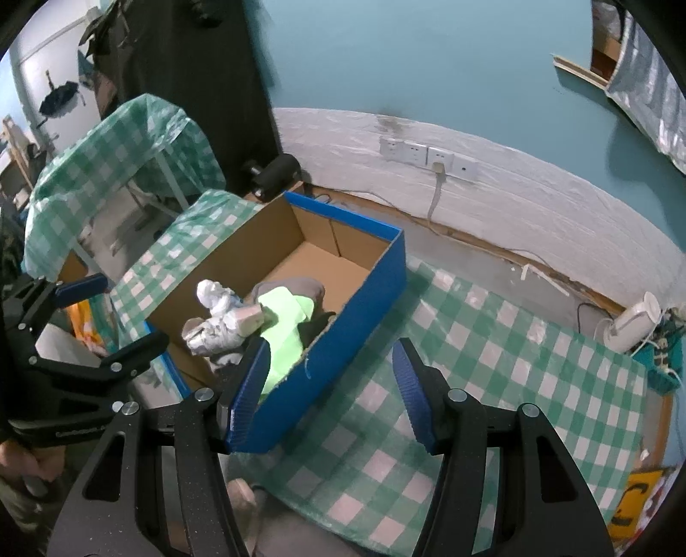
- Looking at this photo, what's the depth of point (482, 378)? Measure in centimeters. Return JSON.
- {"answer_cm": 30.5}
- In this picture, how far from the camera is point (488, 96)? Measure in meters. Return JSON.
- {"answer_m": 0.492}
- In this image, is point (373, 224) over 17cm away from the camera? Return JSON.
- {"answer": true}
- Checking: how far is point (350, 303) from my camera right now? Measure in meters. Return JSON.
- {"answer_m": 0.255}
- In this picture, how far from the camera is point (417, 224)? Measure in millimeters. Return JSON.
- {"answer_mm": 995}
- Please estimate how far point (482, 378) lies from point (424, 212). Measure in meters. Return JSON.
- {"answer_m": 0.767}
